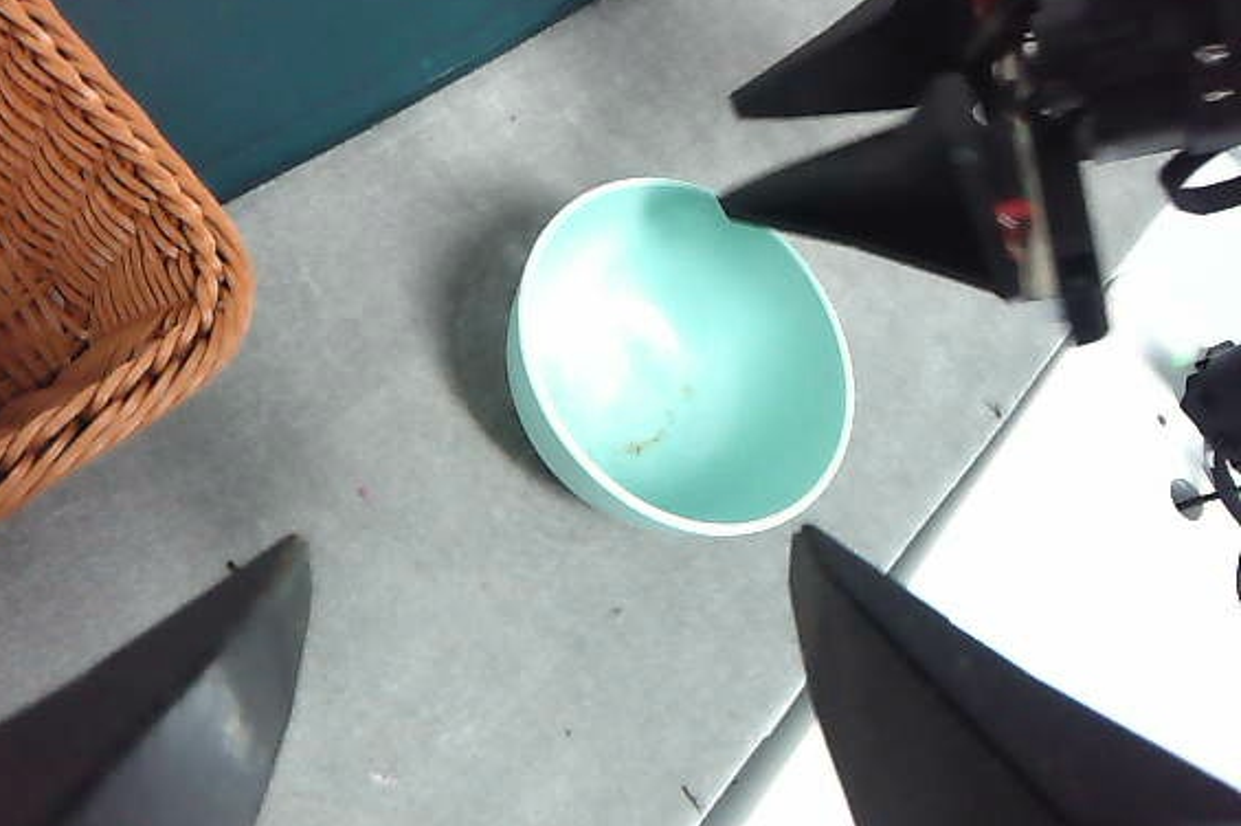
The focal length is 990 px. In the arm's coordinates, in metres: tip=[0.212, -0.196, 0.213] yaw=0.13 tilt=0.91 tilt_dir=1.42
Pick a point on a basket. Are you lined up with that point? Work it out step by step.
Basket: at (71, 284)
Spot straight below the gripper: (328, 735)
Error right in the image: about -0.089 m
Error up in the image: about 0.114 m
Image right, in the arm's axes = (cos(yaw), sin(yaw)) = (cos(0.13), sin(0.13)) = (0.992, 0.130)
Image up, in the arm's axes = (-sin(yaw), cos(yaw)) = (-0.130, 0.992)
Move = error right * image right + error up * image up = -0.089 * (0.992, 0.130) + 0.114 * (-0.130, 0.992) = (-0.103, 0.102) m
New position = tip + move = (0.212, -0.196) + (-0.103, 0.102) = (0.109, -0.094) m
Length of the move = sqrt((-0.103)^2 + 0.102^2) = 0.145 m
Lined up (within 0.02 m)? 0.145 >= 0.02, so no
